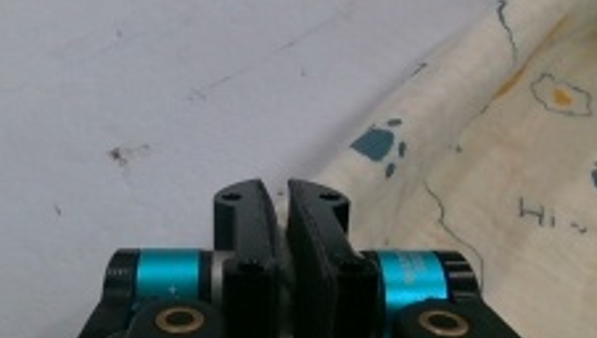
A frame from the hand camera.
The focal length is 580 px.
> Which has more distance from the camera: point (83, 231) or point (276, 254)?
point (83, 231)
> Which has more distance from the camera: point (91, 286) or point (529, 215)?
point (529, 215)
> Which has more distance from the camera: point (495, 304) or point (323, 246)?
point (495, 304)
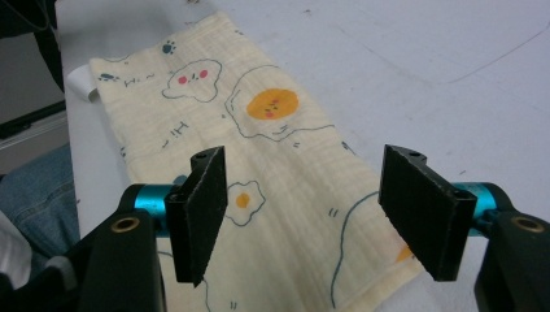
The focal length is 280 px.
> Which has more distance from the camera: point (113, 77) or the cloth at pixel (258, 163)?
point (113, 77)
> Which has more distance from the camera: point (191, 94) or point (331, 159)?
point (191, 94)
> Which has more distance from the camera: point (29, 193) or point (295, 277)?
point (29, 193)
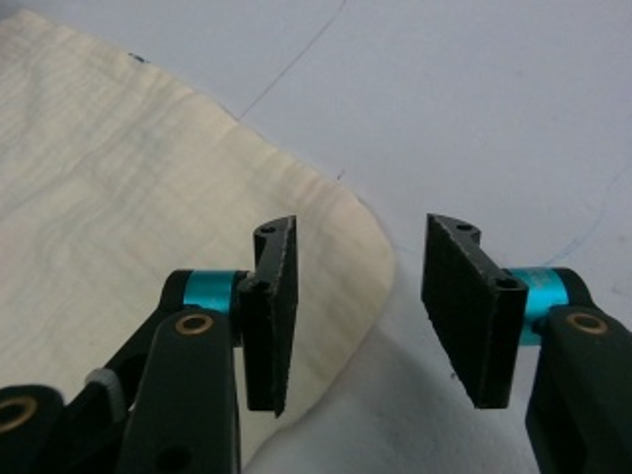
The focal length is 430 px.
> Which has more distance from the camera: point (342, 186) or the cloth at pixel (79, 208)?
the cloth at pixel (79, 208)
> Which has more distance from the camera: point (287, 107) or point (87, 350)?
point (287, 107)
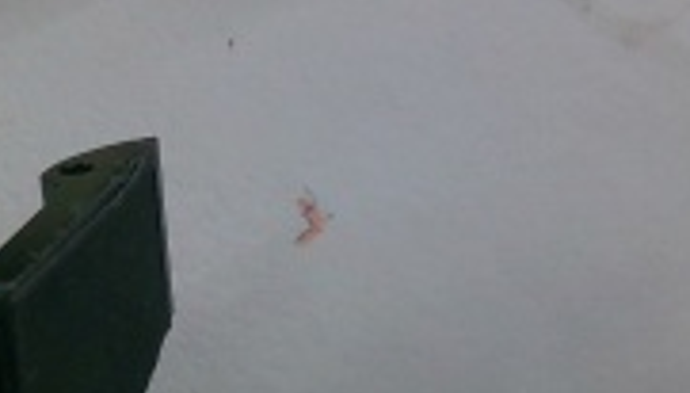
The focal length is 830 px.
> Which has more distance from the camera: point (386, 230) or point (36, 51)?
point (36, 51)
